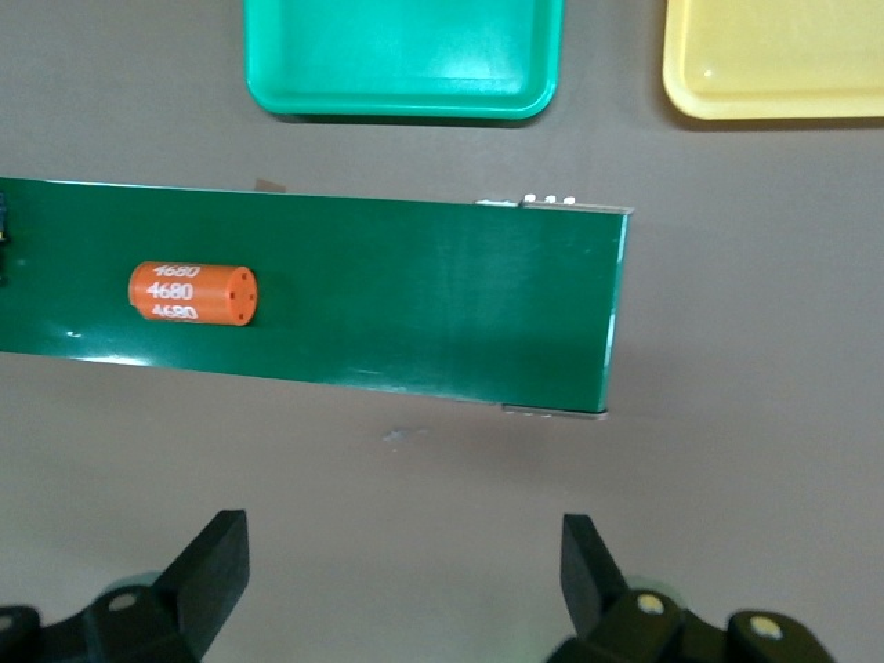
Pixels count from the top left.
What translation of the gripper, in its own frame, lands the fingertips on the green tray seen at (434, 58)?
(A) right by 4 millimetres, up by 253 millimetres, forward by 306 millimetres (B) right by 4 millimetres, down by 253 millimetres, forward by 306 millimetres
A
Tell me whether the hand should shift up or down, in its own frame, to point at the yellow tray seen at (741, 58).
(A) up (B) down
A
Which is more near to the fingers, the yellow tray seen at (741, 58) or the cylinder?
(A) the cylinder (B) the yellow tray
A
